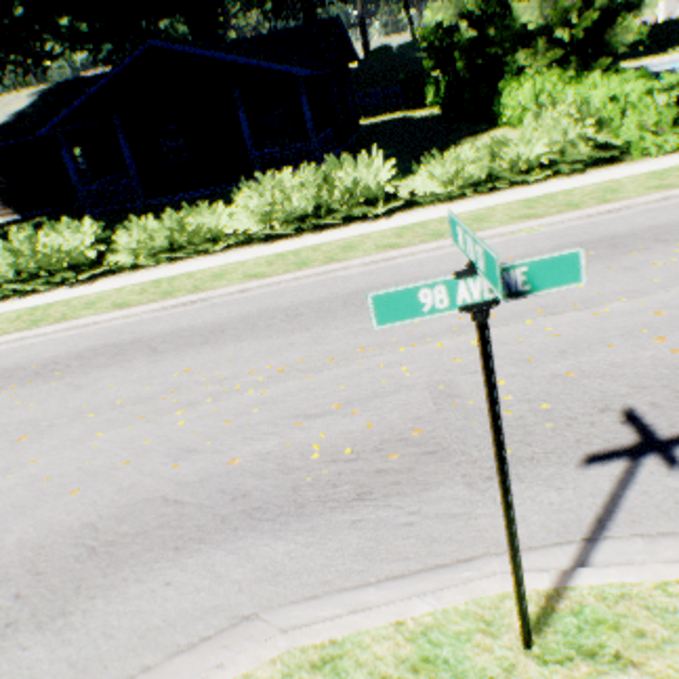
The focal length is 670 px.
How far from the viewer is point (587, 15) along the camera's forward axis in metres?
23.6

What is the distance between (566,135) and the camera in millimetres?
15899

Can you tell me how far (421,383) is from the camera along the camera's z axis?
7.50 meters

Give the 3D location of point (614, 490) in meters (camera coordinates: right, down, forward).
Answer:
(2.10, 1.16, 5.05)

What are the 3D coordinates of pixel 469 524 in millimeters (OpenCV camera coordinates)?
(1005, 1430, 5112)

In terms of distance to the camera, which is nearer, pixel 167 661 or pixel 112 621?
pixel 167 661

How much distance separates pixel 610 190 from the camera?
13462 millimetres

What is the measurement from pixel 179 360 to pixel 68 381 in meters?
1.73

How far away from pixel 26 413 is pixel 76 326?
3.87 m

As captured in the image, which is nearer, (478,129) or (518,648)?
(518,648)

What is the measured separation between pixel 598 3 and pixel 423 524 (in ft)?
79.5

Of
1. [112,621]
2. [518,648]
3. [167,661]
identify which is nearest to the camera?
[518,648]

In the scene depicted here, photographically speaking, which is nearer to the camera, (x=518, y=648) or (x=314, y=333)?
(x=518, y=648)

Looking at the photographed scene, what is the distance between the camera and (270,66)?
81.2 feet

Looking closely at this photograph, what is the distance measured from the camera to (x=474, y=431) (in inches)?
248

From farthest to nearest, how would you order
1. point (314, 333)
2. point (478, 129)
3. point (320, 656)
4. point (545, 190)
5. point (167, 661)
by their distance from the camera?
1. point (478, 129)
2. point (545, 190)
3. point (314, 333)
4. point (167, 661)
5. point (320, 656)

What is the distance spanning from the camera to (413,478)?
5.84 meters

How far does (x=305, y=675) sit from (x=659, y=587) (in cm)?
220

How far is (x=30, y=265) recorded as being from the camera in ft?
51.0

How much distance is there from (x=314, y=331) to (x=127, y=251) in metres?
8.00

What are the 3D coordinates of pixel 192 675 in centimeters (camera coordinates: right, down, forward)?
(-94, 216, 428)

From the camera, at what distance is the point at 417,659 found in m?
3.92

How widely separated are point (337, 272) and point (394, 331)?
12.2 feet
